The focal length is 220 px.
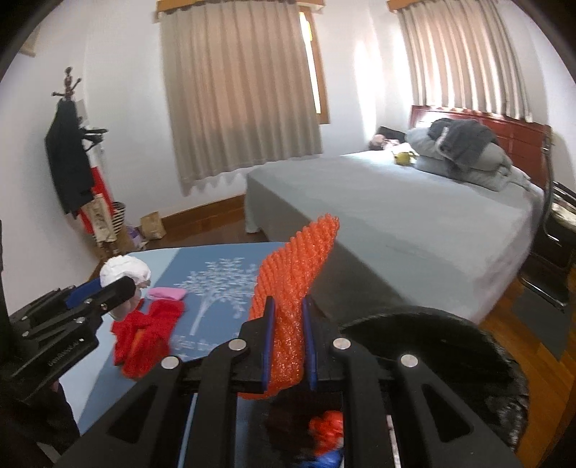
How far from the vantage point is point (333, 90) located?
2162 mm

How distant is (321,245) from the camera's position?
0.163 metres

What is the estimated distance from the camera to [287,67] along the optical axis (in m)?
1.770

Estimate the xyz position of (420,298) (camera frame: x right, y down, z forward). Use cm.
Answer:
(27.6, 11.2, 39.9)

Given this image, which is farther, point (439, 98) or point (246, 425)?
point (439, 98)

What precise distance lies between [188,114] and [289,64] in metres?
1.173

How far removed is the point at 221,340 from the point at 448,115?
2.774 meters

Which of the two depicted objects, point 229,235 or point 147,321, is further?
point 229,235

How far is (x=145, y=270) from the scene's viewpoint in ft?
0.510

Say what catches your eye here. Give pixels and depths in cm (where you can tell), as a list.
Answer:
- black trash bin (486, 360)
- orange foam net sheet (292, 284)
- coat rack (68, 85)
- grey bed (414, 216): 66.5 cm

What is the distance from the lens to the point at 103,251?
1394 mm

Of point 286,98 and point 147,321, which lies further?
point 286,98

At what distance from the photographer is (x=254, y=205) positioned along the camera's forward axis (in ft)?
5.604

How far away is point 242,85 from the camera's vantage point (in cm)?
173.0

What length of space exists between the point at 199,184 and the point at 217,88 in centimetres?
100.7

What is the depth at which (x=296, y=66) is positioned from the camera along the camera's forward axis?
70.68 inches

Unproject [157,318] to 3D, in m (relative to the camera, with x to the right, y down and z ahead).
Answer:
(-0.234, 0.130, 0.328)

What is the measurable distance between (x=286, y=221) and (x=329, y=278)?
43.6cm
